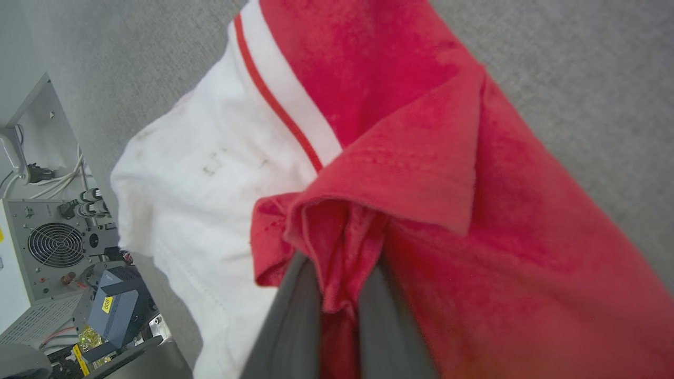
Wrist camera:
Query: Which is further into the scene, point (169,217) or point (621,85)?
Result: point (169,217)
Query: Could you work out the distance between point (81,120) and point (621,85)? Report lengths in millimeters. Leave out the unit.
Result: 271
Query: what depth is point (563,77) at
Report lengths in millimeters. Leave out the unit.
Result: 84
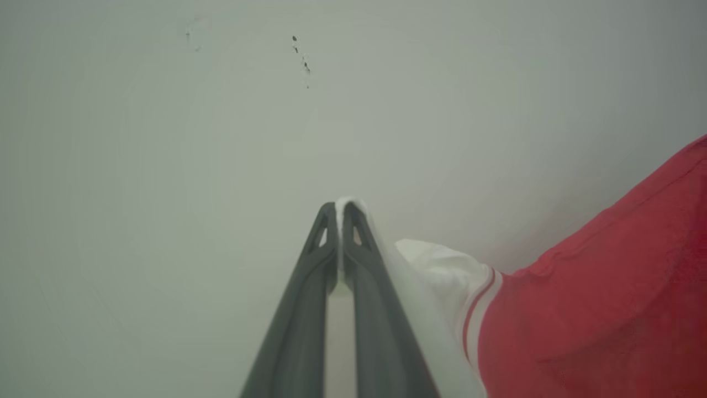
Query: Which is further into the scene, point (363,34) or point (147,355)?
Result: point (363,34)
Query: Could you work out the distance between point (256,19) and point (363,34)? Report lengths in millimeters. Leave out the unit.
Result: 133
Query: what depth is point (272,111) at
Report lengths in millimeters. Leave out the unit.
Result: 289
